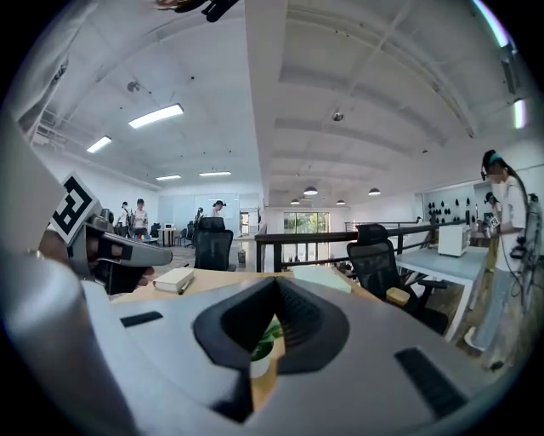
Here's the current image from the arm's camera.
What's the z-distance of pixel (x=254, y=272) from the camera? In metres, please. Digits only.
0.85
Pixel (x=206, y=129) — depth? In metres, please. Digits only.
2.98
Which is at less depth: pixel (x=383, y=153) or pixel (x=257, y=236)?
pixel (x=257, y=236)
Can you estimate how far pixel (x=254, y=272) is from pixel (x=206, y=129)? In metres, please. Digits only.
3.99
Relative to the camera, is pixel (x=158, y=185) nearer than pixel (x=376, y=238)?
no
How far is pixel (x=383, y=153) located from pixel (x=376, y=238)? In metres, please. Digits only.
4.87
